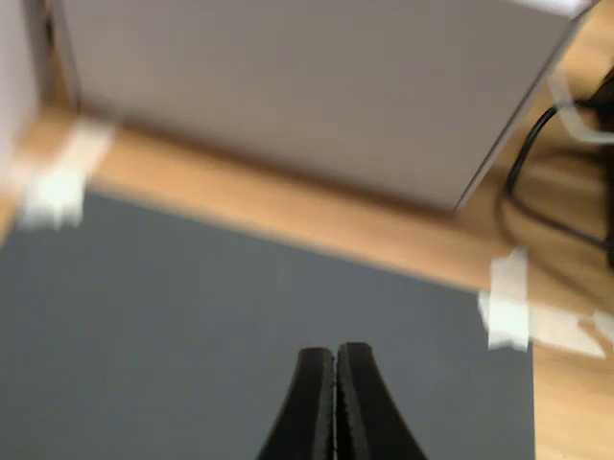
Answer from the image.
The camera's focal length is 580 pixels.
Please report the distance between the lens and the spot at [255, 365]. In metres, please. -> 0.397 metres
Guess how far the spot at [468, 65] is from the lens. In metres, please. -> 0.376 metres
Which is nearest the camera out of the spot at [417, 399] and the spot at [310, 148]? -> the spot at [417, 399]
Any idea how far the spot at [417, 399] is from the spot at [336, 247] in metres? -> 0.129 metres
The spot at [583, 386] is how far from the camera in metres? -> 0.423 metres
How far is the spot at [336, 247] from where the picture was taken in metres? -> 0.460 metres
